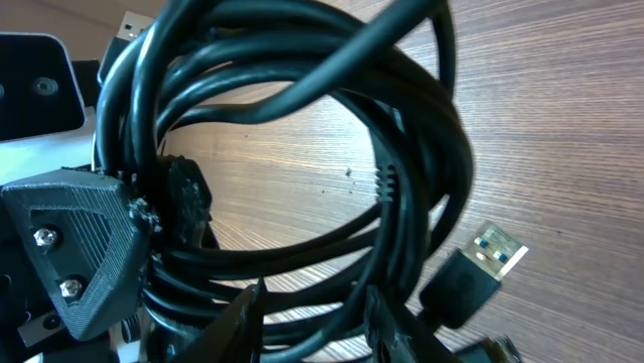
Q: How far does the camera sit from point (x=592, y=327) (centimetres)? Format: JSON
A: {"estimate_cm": 23.9}
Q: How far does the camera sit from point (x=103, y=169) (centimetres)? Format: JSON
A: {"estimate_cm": 9.5}
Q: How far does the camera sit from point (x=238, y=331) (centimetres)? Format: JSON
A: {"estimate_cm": 6.8}
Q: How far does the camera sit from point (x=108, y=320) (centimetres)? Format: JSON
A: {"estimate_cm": 11.8}
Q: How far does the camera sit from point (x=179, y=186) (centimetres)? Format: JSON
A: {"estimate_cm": 10.0}
